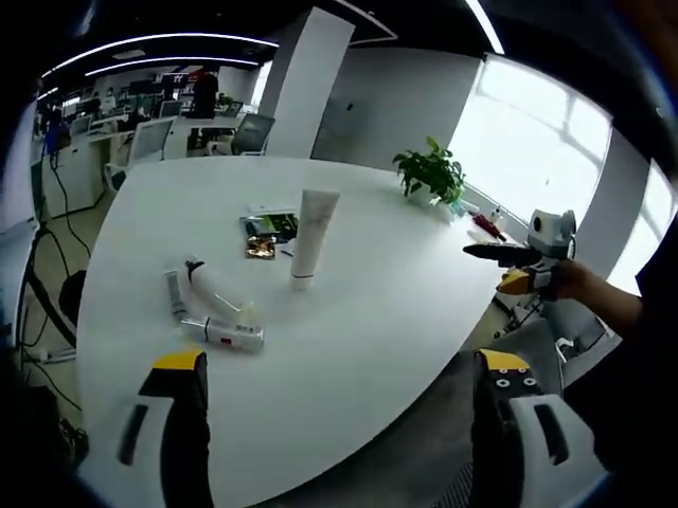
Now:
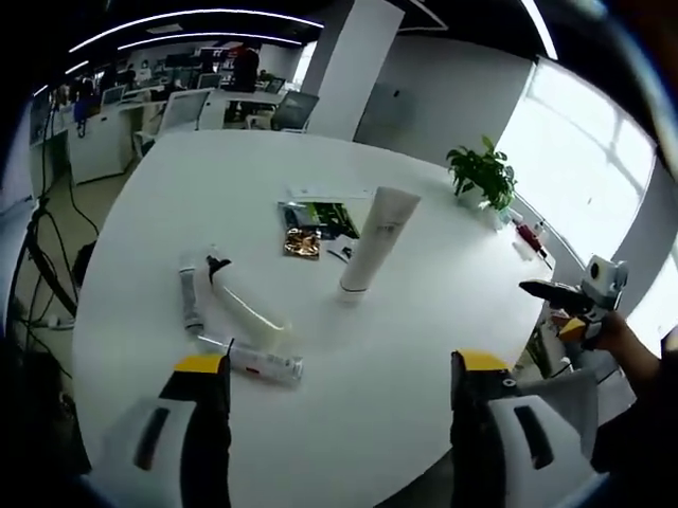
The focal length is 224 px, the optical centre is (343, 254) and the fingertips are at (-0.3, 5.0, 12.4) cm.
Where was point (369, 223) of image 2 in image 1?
[302, 219]
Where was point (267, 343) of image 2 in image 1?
[235, 318]
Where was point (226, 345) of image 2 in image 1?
[203, 325]
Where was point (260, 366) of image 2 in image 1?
[231, 337]
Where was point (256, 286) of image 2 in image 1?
[225, 282]
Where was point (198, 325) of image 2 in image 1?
[183, 311]
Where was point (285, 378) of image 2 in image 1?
[251, 346]
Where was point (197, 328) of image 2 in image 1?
[182, 313]
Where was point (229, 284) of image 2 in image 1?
[204, 279]
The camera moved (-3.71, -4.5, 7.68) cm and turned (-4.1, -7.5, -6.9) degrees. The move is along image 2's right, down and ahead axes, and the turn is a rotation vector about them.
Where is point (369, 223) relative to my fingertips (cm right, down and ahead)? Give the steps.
Same point in image 1: (302, 219)
Lens distortion: small
Without the rotation = (302, 219) rotated by (4.1, 7.5, 6.9) degrees = (337, 200)
Disparity in x = 337 - 369 = -32 px
Pixels from centre = 337 - 343 = -6 px
Depth = (focal length · move right - pixels from centre · move ahead) / disparity = (224 · (-3.71) - (-6) · 7.68) / (-32) = (-831.04 - (-46.08)) / (-32) = -784.96 / (-32) = 24.5 cm
Right of the camera = (x - centre x) · depth / focal length = (369 - 343) · 24.5 / 224 = 2.8 cm
Down from the camera = (y - centre y) · depth / focal length = (223 - 254) · 24.5 / 224 = -3.4 cm
Offset = (right, down, depth) - fingertips = (2.8, -3.4, 24.5) - (-0.3, 5.0, 12.4) = (3.1, -8.4, 12.1) cm
Is that point where the fingertips would close? no
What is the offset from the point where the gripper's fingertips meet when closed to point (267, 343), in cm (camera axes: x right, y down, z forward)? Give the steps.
Same point in image 1: (235, 318)
Lens distortion: significant, but it mostly cancels in the depth
Without the rotation = (235, 318) rotated by (4.1, 7.5, 6.9) degrees = (265, 287)
Disparity in y = 287 - 343 = -56 px
Pixels from centre = 287 - 254 = 33 px
Depth = (focal length · move down - pixels from centre · move ahead) / disparity = (224 · (-4.5) - 33 · 7.68) / (-56) = (-1008 - 253.44) / (-56) = -1261.44 / (-56) = 22.5 cm
Right of the camera ≈ -8.4 cm
Down from the camera ≈ 10.0 cm
Offset = (right, down, depth) - fingertips = (-8.4, 10.0, 22.5) - (-0.3, 5.0, 12.4) = (-8.1, 5.0, 10.1) cm
Is that point where the fingertips would close? no
